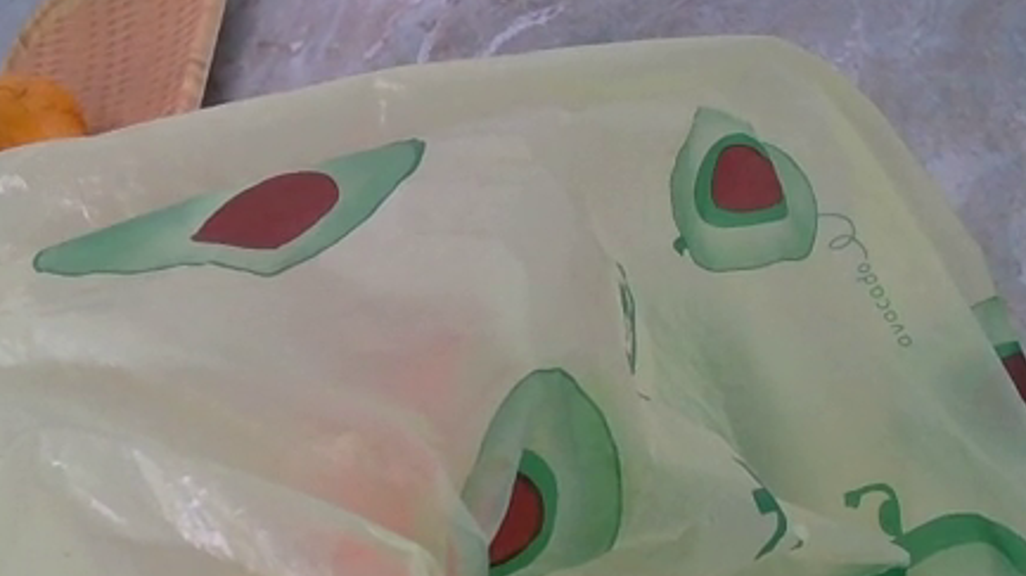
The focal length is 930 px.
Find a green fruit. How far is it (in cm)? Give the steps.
Position in the image: (745, 200)
Edges: (671, 189), (811, 189)
Apparent size = 811 - 671 = 140 px
Actual size: about 2.9 cm
Distance = focal length * actual size / apparent size = 930 * 2.9 / 140 = 19.3 cm
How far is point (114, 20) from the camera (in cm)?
53.4
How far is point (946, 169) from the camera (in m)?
0.261
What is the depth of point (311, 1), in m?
0.456
